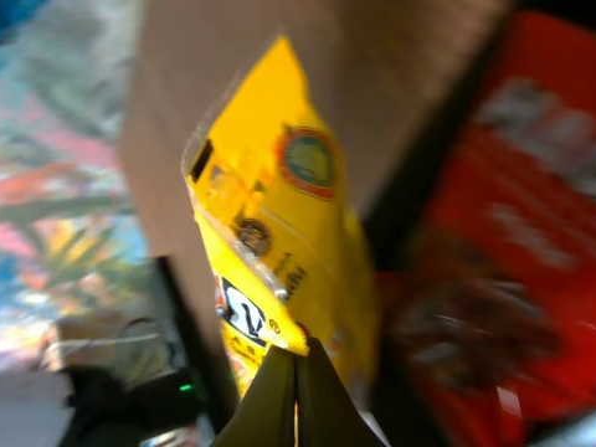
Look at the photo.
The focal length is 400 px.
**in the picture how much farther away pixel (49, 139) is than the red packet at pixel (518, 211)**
It's 0.952 m deeper.

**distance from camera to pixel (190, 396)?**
The depth is 0.472 m.

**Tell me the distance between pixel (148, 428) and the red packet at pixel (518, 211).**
Roughly 0.436 m.

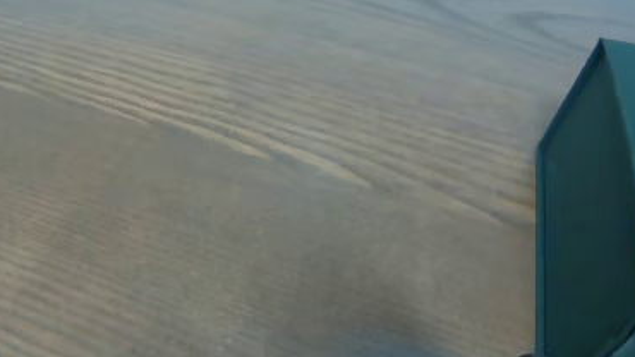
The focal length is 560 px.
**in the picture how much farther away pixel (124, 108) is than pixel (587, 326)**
It's 0.112 m deeper.

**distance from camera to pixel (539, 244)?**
The depth is 0.312 m.

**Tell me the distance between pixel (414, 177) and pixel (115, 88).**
Roughly 0.197 m.

